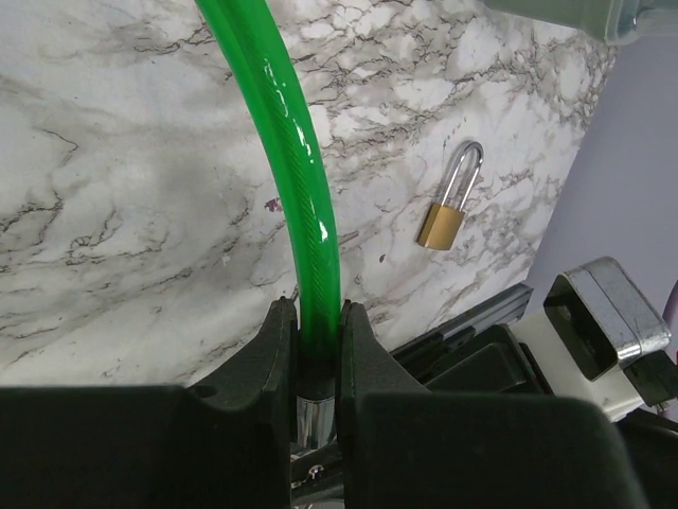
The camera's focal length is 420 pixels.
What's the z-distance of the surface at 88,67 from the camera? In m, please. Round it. 0.18 m
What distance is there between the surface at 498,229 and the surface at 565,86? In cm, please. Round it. 20 cm
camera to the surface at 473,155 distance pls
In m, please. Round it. 0.43 m
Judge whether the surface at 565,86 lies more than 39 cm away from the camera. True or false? true
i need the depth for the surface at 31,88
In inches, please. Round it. 7 in
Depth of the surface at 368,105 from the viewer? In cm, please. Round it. 30 cm
